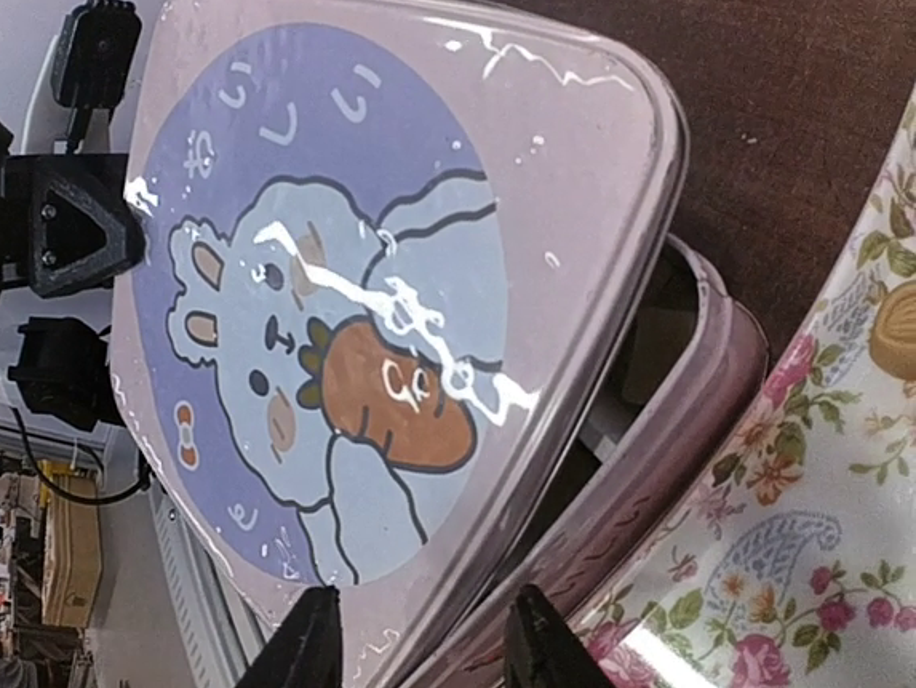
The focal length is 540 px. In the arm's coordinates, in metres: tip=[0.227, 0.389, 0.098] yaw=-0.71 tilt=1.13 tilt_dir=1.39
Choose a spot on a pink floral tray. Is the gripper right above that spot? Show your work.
Pink floral tray: pixel (772, 591)
Where the gripper would land: (593, 589)
Gap right in the picture ~ 0.047 m
Gap up in the picture ~ -0.009 m
Picture right, in the arm's axes = (cos(yaw), sin(yaw)) = (cos(-0.71), sin(-0.71)) = (0.758, -0.652)
Picture up, in the arm's axes = (-sin(yaw), cos(yaw)) = (0.652, 0.758)
Move = gap right * picture right + gap up * picture up = 0.047 * (0.758, -0.652) + (-0.009) * (0.652, 0.758) = (0.030, -0.037) m
New position = tip + move = (0.227, 0.389) + (0.030, -0.037) = (0.257, 0.352) m
Length of the move = sqrt(0.030**2 + (-0.037)**2) = 0.048 m
Lined up (within 0.02 m)? 0.048 >= 0.02, so no
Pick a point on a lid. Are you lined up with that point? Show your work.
Lid: pixel (402, 196)
Where the gripper would land: (593, 589)
Gap right in the picture ~ 0.011 m (as if seen from straight overhead; perspective puts the point's pixel left of the landing spot)
Gap up in the picture ~ 0.082 m
Picture right, in the arm's axes = (cos(yaw), sin(yaw)) = (cos(-0.71), sin(-0.71)) = (0.758, -0.652)
Picture up, in the arm's axes = (-sin(yaw), cos(yaw)) = (0.652, 0.758)
Move = gap right * picture right + gap up * picture up = 0.011 * (0.758, -0.652) + 0.082 * (0.652, 0.758) = (0.062, 0.055) m
New position = tip + move = (0.227, 0.389) + (0.062, 0.055) = (0.289, 0.444) m
Length of the move = sqrt(0.062**2 + 0.055**2) = 0.083 m
Lined up (within 0.02 m)? 0.083 >= 0.02, so no
